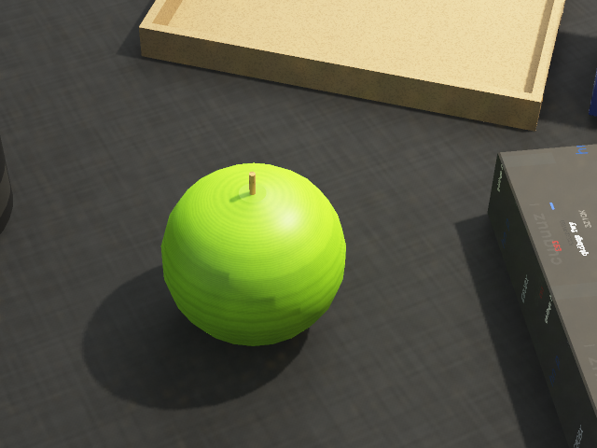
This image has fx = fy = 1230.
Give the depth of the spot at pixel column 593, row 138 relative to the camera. 60.7 cm
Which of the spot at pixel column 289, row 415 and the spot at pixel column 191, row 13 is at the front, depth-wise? the spot at pixel column 289, row 415
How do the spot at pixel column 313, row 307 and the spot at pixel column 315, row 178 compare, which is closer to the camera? the spot at pixel column 313, row 307
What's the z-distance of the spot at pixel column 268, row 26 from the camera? 66.4 cm
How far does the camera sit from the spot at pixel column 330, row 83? 62.6 cm
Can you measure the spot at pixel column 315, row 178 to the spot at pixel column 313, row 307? 11.6 cm
